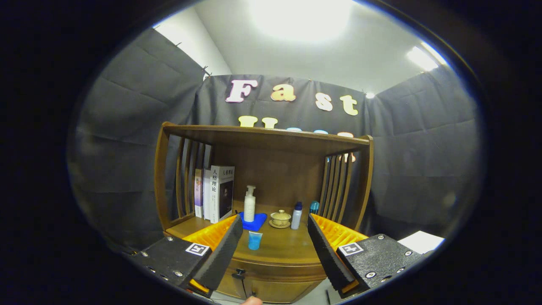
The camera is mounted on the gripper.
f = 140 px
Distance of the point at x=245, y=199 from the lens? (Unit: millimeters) 519 millimeters.
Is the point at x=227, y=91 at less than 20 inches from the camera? No.
